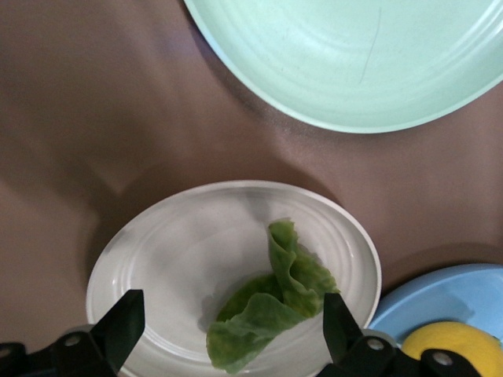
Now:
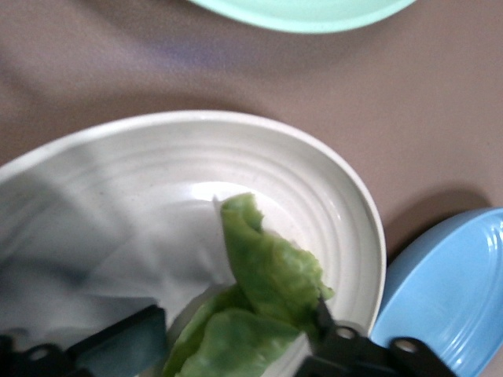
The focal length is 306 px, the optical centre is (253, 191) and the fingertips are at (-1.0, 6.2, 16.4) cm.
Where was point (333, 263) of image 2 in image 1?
[346, 275]
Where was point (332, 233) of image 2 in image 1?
[347, 255]
